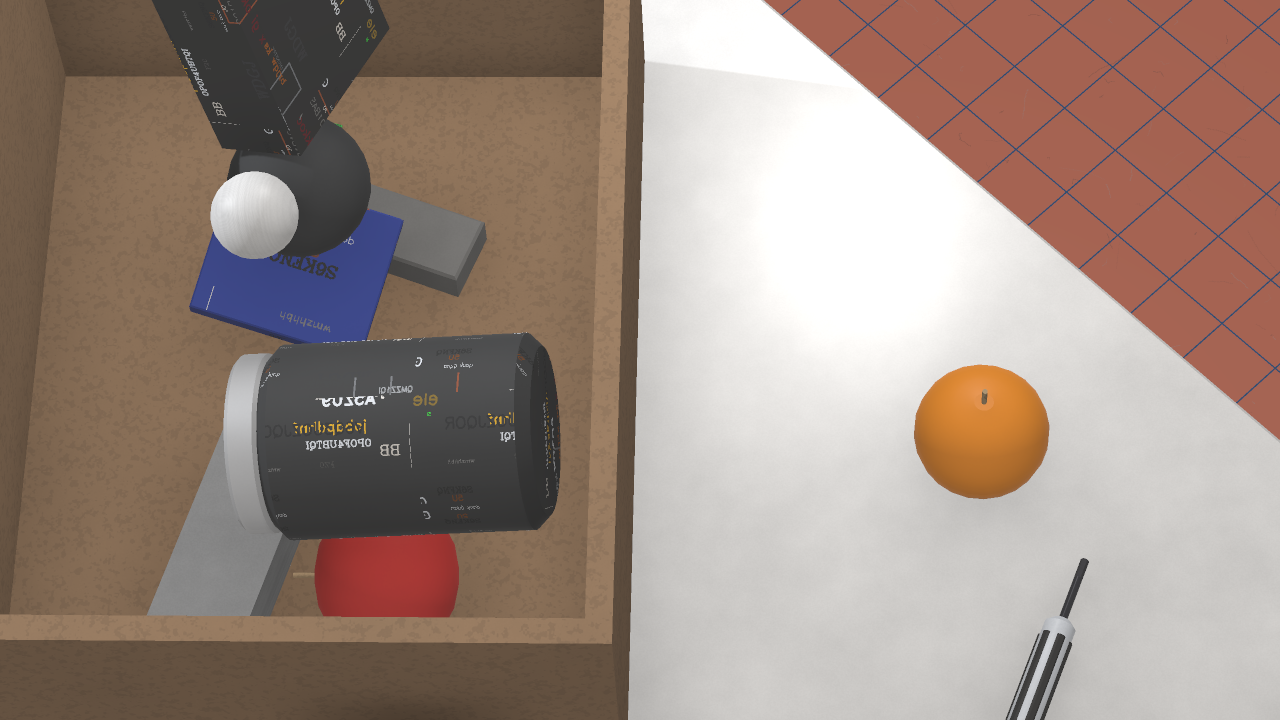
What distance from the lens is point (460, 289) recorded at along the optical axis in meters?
2.025

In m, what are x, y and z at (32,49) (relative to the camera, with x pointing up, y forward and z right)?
(0.148, 2.005, -0.290)

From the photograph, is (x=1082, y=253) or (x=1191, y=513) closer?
(x=1191, y=513)

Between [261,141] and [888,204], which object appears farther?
[888,204]

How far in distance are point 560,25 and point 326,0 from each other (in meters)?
0.164

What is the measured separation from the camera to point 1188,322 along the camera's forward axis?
2.749m

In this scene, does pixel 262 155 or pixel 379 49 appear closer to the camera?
pixel 262 155

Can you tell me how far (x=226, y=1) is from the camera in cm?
185.8

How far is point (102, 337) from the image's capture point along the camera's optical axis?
2023mm

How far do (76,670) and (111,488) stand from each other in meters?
0.209

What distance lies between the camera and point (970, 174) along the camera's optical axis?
281.0cm

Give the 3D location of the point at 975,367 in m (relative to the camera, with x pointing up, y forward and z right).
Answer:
(-0.003, 1.947, 0.155)

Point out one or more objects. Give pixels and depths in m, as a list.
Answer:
- block (431, 241): 2.022 m
- jar (394, 437): 1.824 m

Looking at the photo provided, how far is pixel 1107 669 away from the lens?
1925mm

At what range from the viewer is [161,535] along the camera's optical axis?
77.57 inches

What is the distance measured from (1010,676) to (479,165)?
0.372 meters

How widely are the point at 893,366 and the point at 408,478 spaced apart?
11.36 inches

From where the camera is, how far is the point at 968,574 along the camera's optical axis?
1951 millimetres
